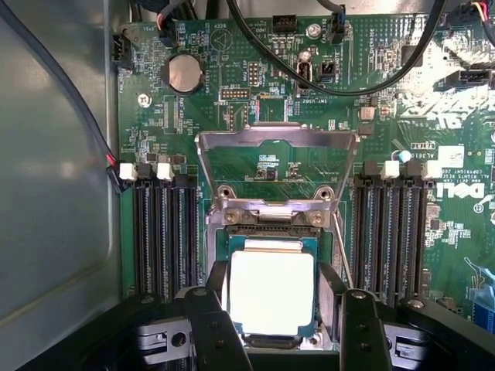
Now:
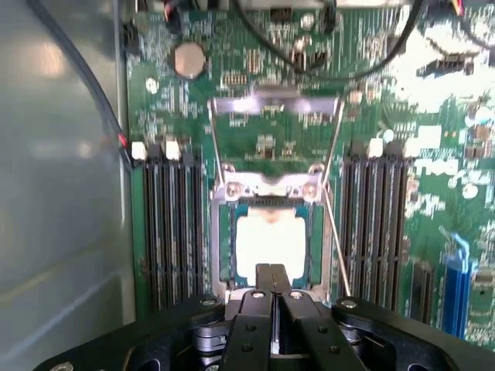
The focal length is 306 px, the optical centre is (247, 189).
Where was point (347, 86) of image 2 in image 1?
[358, 101]
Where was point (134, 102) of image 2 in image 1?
[124, 118]
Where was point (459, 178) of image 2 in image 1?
[487, 203]
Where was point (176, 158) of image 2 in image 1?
[169, 179]
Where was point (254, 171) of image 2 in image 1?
[255, 194]
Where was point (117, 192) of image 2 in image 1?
[104, 217]
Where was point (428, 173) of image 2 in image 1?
[450, 196]
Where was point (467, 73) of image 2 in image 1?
[493, 87]
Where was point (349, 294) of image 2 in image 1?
hidden
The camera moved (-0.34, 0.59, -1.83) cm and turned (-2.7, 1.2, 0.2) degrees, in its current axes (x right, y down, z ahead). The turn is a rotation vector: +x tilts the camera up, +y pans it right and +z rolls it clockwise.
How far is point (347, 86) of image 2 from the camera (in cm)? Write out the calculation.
In image 1: (358, 101)
Lens distortion: small
Without the rotation = (358, 101) rotated by (2.7, -1.2, -0.2) degrees = (352, 85)
Shift in x = 352 − 347 = 5 px, too small to triangulate
Depth by eye ≈ 18.1 cm
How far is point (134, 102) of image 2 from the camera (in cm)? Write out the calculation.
In image 1: (124, 118)
Lens distortion: small
Without the rotation = (124, 118) rotated by (2.7, -1.2, -0.2) degrees = (115, 102)
Shift in x = 115 − 134 = -19 px
Pixels from centre = 115 − 247 = -132 px
Depth = (focal length × move right − pixels from centre × move ahead) / shift = (306 × (-0.34) − (-132) × (-1.83)) / (-19) = (-104.04 − 241.56) / (-19) = -345.6 / (-19) = 18.2 cm
